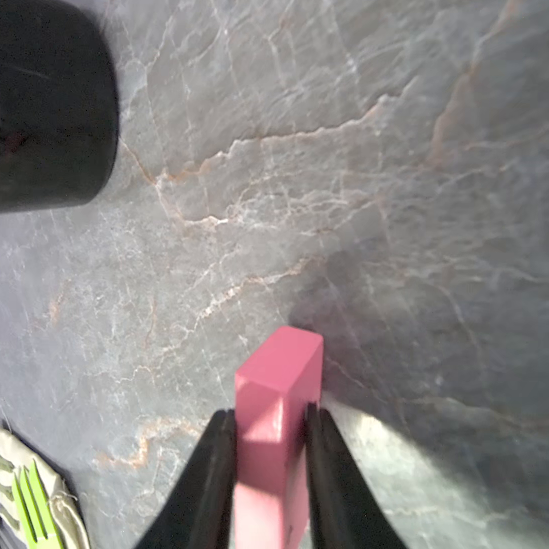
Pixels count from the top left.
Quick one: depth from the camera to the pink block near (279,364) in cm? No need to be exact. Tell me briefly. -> It's about 9 centimeters away.
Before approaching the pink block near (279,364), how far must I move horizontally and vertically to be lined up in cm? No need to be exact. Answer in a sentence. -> The move is 0 centimeters to the right and 2 centimeters up.
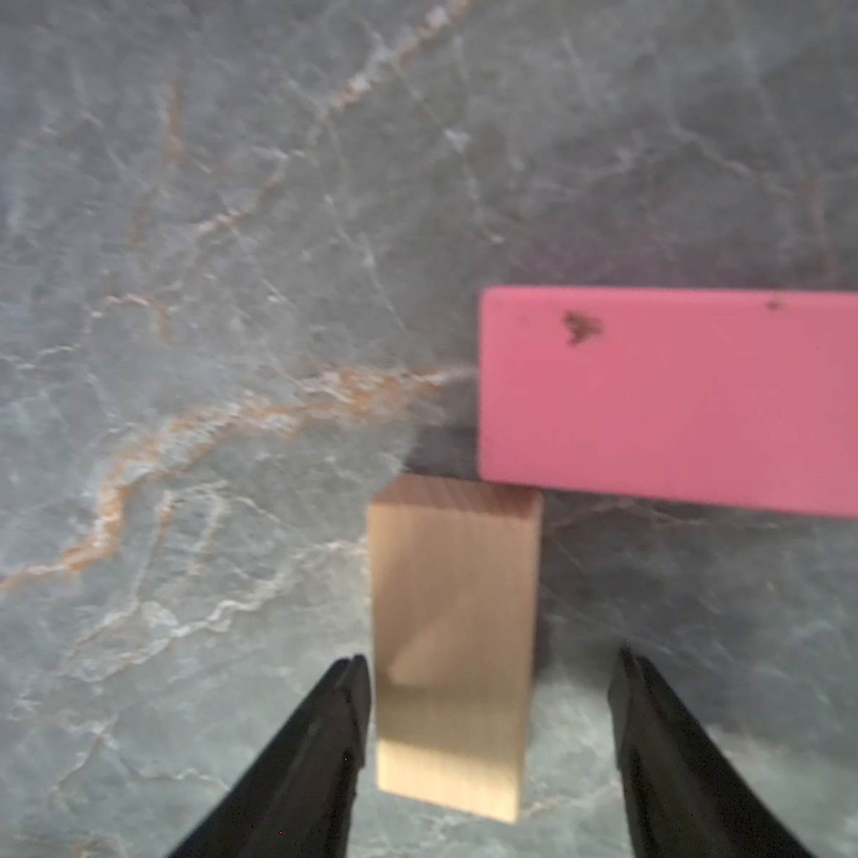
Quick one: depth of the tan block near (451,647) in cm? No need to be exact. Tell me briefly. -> It's about 8 centimeters away.
